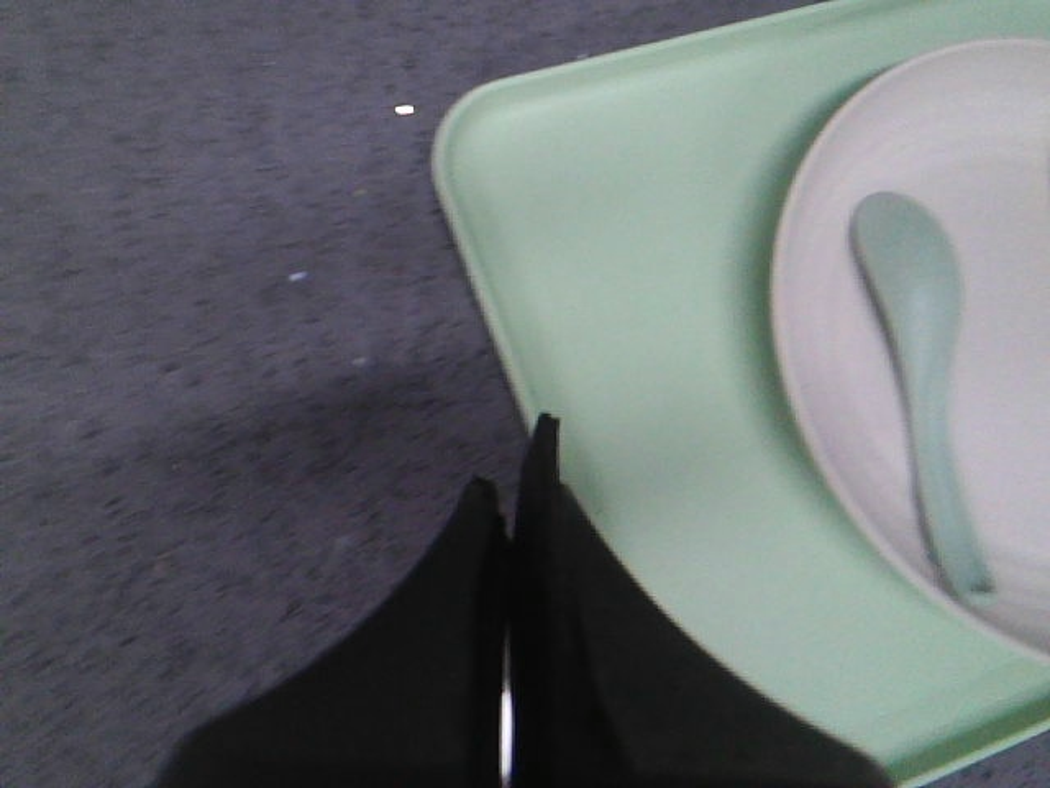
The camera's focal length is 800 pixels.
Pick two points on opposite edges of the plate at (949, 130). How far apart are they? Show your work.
Physical span ≈ 17.7 cm
Opposite edges: (910, 61), (910, 578)
Apparent span = 578 - 61 = 517 px
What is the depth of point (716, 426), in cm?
27.8
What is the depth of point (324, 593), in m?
0.251
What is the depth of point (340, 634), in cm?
24.8
